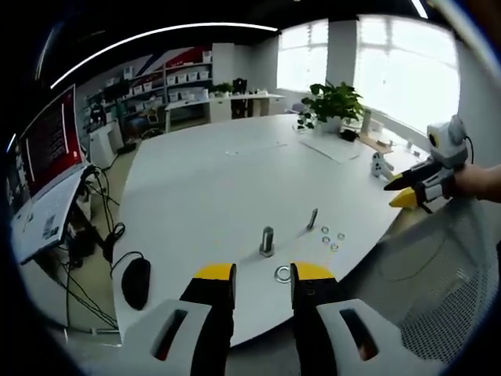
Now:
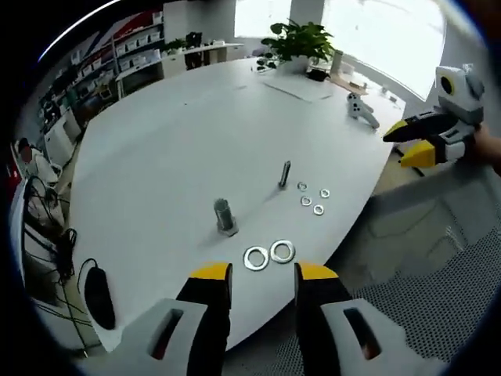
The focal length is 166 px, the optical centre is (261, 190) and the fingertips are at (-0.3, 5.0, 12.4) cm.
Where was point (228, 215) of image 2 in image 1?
[270, 239]
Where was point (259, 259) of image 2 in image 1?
[286, 275]
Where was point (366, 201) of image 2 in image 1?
[374, 245]
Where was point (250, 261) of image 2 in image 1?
[279, 276]
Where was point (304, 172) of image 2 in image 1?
[328, 219]
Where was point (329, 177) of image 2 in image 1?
[347, 224]
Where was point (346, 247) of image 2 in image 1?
[356, 283]
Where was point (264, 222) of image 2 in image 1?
[293, 250]
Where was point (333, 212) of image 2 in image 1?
[346, 250]
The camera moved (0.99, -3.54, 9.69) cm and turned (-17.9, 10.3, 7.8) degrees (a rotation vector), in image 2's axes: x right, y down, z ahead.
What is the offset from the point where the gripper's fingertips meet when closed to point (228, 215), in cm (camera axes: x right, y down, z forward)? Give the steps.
In image 1: (270, 239)
Lens distortion: too large to triangulate
Estimated depth ≈ 19.7 cm
Right of the camera = (x - centre x) * depth / focal length = (228 - 261) * 19.7 / 166 = -3.9 cm
Down from the camera = (y - centre y) * depth / focal length = (215 - 190) * 19.7 / 166 = 3.0 cm
Offset = (right, down, depth) - fingertips = (-3.9, 3.0, 19.7) - (-0.3, 5.0, 12.4) = (-3.6, -2.0, 7.3) cm
Between the fingers? no
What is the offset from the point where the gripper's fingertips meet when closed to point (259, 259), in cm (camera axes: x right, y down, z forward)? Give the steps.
In image 1: (286, 275)
Lens distortion: too large to triangulate
Estimated depth ≈ 21.5 cm
Right of the camera ≈ -0.3 cm
Down from the camera ≈ 9.6 cm
Offset = (right, down, depth) - fingertips = (-0.3, 9.6, 21.5) - (-0.3, 5.0, 12.4) = (0.0, 4.6, 9.1) cm
Between the fingers? no
